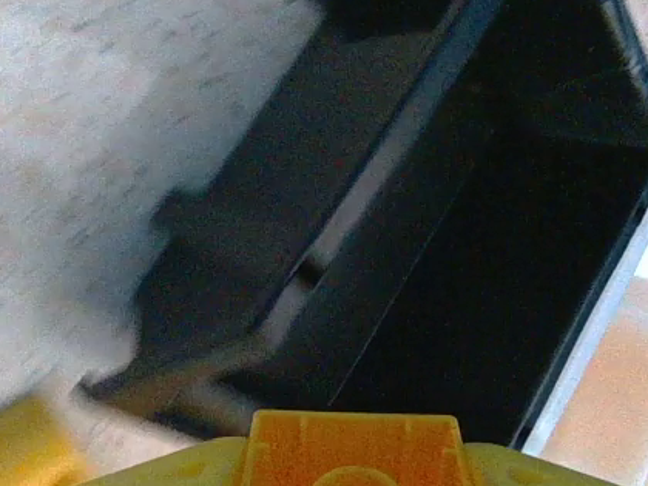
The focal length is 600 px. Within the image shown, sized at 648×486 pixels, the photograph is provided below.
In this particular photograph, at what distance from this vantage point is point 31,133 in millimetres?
163

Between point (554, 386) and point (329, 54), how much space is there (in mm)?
133

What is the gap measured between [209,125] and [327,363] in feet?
0.344

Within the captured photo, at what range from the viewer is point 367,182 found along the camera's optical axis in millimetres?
132

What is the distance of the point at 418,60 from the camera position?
13.8 centimetres

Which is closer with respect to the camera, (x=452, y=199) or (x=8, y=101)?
(x=8, y=101)

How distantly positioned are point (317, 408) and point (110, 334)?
0.298ft

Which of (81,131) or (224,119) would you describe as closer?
(81,131)

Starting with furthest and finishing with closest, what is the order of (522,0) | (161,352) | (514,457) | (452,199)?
(452,199) → (522,0) → (161,352) → (514,457)

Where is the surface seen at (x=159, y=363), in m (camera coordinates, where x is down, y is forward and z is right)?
(0.028, 0.143, -0.039)

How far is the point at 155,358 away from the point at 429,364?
116 mm

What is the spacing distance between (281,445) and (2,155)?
0.118 metres

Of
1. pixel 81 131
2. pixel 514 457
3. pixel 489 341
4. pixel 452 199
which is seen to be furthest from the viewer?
pixel 452 199

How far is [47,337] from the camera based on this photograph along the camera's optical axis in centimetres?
17.7

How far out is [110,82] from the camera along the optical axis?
0.171 m

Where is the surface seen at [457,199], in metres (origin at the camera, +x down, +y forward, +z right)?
(-0.019, 0.260, 0.058)

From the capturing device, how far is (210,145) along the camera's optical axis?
19.3cm

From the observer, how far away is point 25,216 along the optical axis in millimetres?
166

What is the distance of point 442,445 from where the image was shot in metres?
0.089

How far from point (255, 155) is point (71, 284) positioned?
0.217 feet

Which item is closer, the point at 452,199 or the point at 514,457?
the point at 514,457

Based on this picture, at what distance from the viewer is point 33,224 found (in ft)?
0.551

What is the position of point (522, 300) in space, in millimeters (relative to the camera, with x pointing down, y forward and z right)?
(21, 218, 73)
